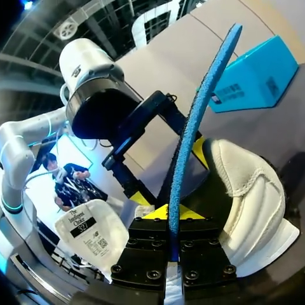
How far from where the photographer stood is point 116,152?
18.1 centimetres

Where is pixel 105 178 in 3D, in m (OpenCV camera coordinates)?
(-0.707, 0.369, 1.868)

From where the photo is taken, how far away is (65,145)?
1.720 m

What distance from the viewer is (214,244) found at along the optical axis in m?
0.055

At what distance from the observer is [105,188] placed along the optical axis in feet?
6.096

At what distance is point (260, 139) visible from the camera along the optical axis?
7.81 inches

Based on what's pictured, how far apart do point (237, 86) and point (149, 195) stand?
358 mm

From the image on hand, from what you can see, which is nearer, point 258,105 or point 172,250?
point 172,250

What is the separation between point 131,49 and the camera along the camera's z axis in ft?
13.202

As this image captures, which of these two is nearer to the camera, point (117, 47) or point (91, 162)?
point (91, 162)

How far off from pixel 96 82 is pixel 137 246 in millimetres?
136

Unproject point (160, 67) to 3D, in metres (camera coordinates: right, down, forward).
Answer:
(0.061, -1.114, 1.506)

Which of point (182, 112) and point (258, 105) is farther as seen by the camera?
point (182, 112)

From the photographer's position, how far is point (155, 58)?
1.490m

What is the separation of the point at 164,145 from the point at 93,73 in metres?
1.592

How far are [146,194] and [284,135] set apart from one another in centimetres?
25.0

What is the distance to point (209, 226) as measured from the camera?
0.226ft

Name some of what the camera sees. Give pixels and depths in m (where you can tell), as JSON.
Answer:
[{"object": "black insole", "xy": [198, 113], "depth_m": 0.069}, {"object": "white shoe", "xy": [248, 191]}]
